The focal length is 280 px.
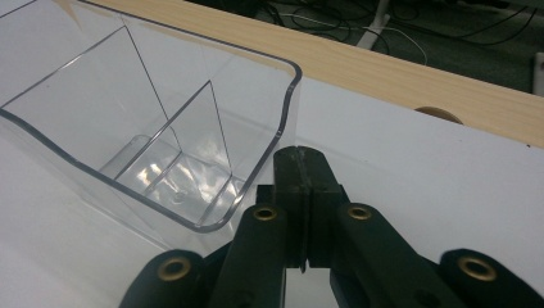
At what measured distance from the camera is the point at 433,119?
0.215m

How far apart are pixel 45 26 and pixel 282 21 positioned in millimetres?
1338

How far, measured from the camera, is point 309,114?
0.221m

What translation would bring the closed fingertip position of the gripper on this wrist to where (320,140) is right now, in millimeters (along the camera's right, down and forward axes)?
(27, -16, 93)

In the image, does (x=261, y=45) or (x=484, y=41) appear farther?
(x=484, y=41)

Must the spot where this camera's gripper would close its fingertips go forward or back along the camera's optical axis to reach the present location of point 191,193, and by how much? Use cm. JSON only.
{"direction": "forward", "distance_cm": 6.9}

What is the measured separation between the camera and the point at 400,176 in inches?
7.32

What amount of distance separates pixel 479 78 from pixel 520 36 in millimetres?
464

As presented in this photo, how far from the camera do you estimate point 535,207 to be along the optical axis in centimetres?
17.1

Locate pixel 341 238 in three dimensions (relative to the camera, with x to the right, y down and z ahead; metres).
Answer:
(0.017, 0.020, 0.067)

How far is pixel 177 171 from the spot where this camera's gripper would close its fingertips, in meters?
0.107

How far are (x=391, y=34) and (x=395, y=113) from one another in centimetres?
143.4

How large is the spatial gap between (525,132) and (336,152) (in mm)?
177

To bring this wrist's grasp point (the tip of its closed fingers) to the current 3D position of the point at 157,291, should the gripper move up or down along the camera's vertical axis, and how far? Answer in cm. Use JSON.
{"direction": "down", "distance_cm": 1.9}

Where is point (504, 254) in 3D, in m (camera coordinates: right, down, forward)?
(0.131, 0.057, 0.155)

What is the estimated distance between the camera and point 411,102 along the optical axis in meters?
0.262

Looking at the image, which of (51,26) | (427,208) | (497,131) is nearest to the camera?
(427,208)

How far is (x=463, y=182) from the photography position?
182 mm

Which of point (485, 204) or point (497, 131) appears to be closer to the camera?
point (485, 204)

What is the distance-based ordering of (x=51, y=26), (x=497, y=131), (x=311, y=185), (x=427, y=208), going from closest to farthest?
(x=311, y=185) → (x=427, y=208) → (x=497, y=131) → (x=51, y=26)

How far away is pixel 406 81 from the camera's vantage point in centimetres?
28.0

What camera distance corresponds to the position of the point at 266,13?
151.7cm

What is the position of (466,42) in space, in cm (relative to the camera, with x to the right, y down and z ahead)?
(96.7, -54.9, 137.3)

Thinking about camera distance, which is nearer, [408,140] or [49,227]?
[49,227]

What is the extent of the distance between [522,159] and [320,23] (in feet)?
4.762

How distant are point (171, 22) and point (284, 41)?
150 mm

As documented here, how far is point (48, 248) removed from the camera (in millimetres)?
161
